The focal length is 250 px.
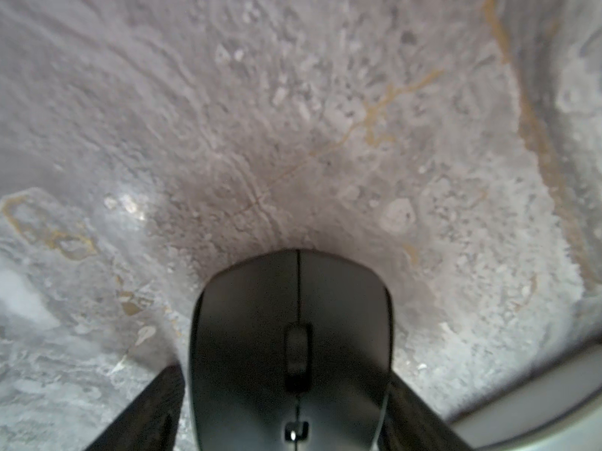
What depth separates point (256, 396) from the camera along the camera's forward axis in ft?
0.22

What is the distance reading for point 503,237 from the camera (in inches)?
3.35

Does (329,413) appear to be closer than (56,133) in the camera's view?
No

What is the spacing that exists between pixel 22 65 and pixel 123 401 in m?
0.10

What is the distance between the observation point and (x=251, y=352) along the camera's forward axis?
0.07 metres

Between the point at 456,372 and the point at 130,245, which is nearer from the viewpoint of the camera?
the point at 130,245

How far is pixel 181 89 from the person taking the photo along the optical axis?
5.2 cm

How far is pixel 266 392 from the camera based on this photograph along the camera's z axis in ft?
0.22

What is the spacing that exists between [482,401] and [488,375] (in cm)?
2.2

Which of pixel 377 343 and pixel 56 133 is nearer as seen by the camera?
pixel 56 133

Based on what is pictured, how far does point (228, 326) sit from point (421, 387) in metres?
0.10

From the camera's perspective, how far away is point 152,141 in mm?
55

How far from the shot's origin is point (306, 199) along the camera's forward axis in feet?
0.22

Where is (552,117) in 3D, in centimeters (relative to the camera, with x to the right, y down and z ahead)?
(6.2, -2.5, 7.1)

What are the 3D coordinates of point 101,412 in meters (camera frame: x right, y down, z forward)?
(-0.079, 0.069, 0.091)

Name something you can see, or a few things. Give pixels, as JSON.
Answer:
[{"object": "black mouse", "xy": [292, 351]}]

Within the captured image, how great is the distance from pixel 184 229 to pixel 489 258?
9.5 centimetres

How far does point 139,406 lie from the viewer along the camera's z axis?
0.06 meters
